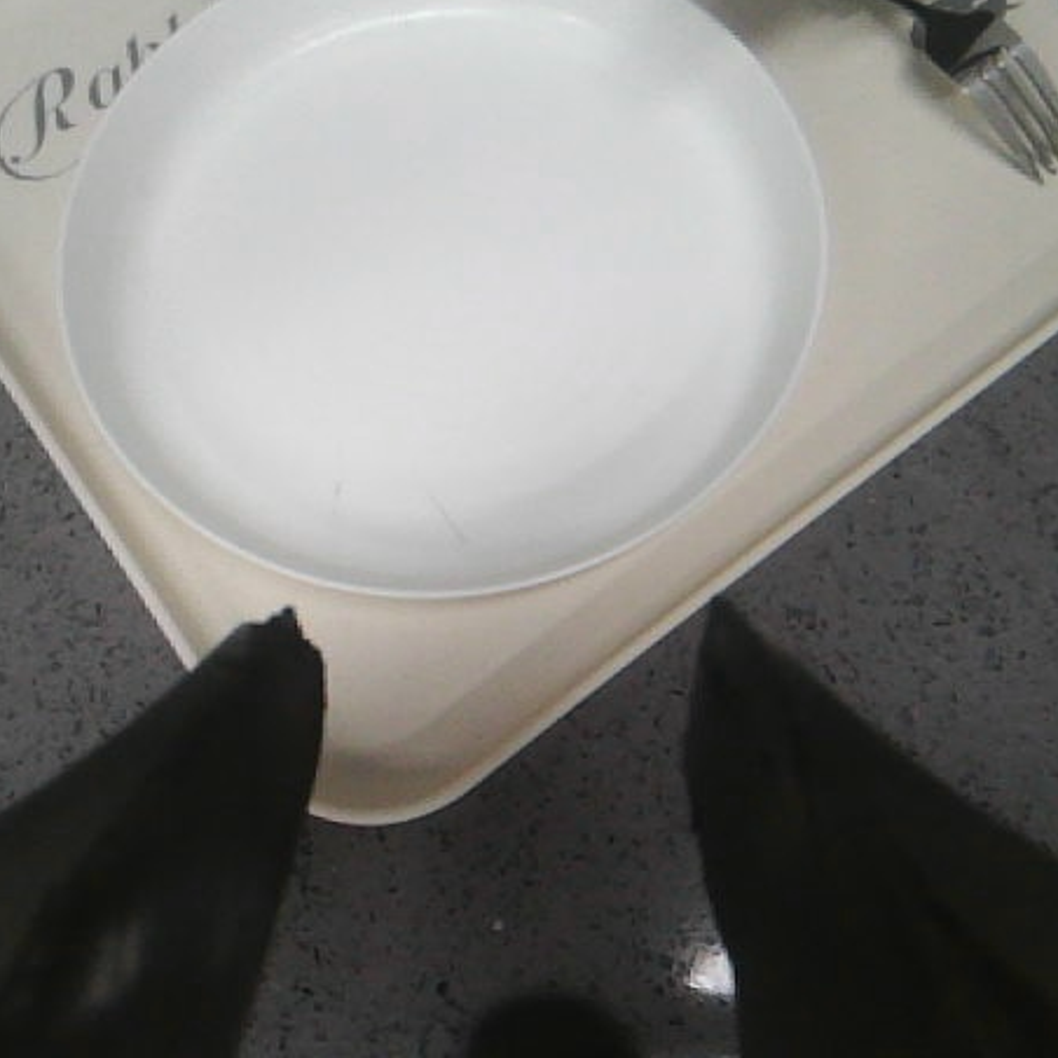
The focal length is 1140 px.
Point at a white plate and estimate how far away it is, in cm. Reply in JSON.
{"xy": [441, 291], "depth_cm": 29.2}
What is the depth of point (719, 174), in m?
0.301
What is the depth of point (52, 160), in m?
0.314
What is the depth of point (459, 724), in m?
0.252
